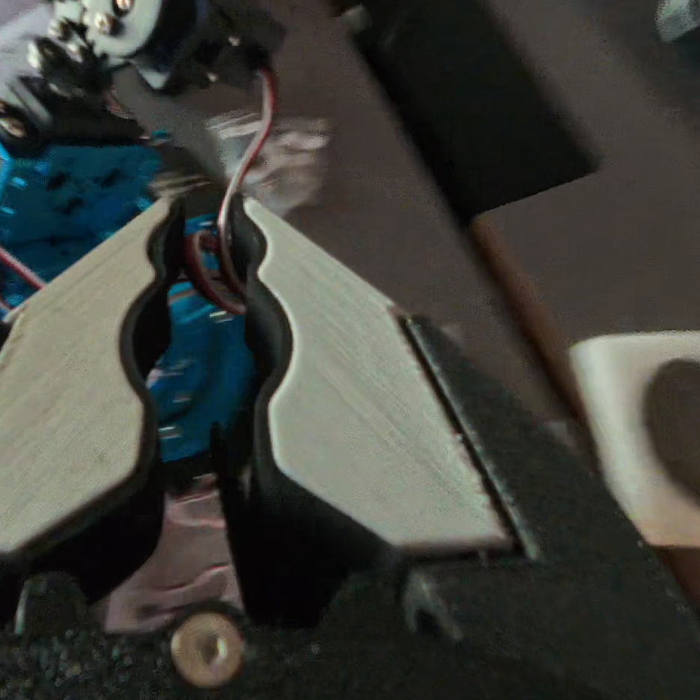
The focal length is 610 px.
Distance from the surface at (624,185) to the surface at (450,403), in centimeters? 43.7 centimeters.
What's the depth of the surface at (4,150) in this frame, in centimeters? 13.2 centimeters.
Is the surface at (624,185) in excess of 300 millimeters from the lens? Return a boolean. True
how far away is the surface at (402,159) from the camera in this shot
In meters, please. 0.461 meters.
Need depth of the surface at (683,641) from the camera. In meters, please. 0.068 meters.
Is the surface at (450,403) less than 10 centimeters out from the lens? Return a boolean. True
